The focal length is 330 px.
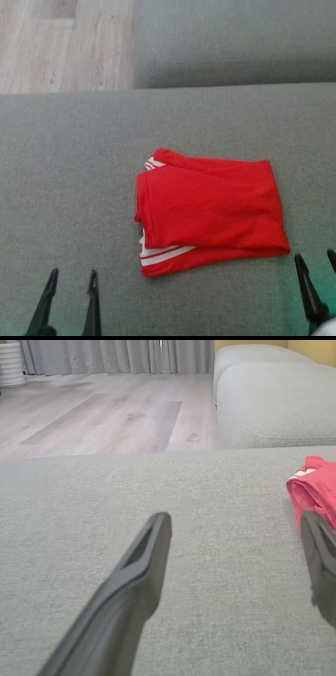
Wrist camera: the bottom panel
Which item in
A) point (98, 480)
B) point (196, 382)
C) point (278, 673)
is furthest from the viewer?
point (196, 382)

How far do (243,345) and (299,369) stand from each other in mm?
1333

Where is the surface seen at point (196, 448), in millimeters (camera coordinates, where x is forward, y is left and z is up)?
(1540, -135, 284)

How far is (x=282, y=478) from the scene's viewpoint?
13.49 inches

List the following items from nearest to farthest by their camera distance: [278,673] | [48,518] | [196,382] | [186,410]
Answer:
[278,673], [48,518], [186,410], [196,382]

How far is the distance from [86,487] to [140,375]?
3404 millimetres

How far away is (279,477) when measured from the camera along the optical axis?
34.6 cm

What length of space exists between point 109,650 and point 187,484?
0.967ft

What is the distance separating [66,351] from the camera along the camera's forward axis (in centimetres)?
362.7

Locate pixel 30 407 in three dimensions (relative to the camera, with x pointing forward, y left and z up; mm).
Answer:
(2407, 922, 692)

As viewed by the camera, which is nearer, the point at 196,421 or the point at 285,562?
the point at 285,562

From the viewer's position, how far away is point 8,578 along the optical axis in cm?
26.3

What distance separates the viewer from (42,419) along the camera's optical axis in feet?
6.930

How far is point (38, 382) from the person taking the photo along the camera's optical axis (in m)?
3.346

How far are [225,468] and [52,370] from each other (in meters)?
3.869

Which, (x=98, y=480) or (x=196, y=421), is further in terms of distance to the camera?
(x=196, y=421)

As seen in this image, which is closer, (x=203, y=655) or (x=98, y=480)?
(x=203, y=655)

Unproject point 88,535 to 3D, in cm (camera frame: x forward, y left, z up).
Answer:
(29.4, 6.5, -2.3)

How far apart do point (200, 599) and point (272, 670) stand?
6.4 cm

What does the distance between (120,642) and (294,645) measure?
149mm

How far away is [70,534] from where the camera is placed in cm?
30.0

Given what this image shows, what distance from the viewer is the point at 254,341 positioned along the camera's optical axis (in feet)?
8.215

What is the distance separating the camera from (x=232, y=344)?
101.26 inches
